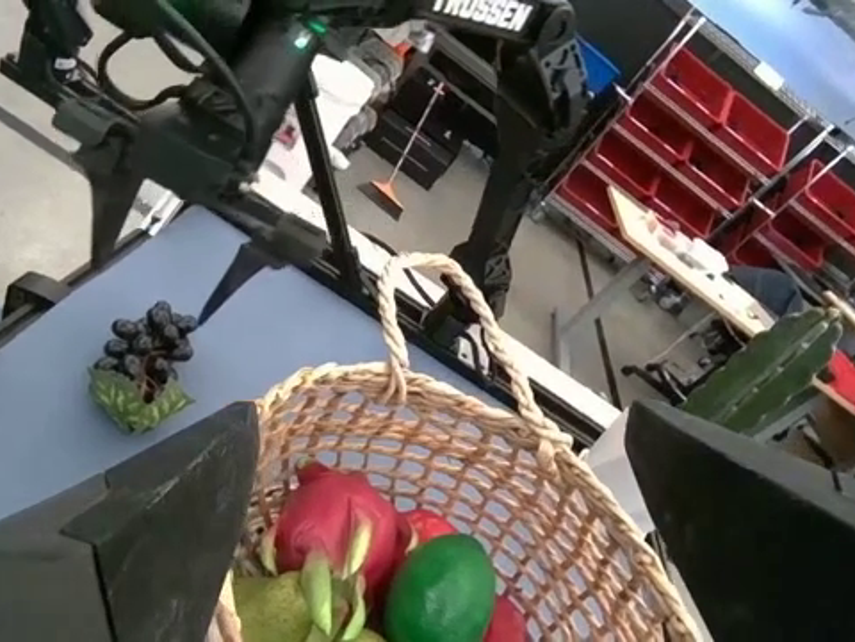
Q1. How far is the basket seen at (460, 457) in front of your fingers, counting only the gripper's forward direction (centimetres)? A rough figure will do. Spell it out.
A1. Twenty-seven centimetres.

Q2. What planar nudge makes the fingers point straight at the basket (centimetres)? A rough figure will do. Spell it out.
A2. Right by four centimetres, down by nineteen centimetres.

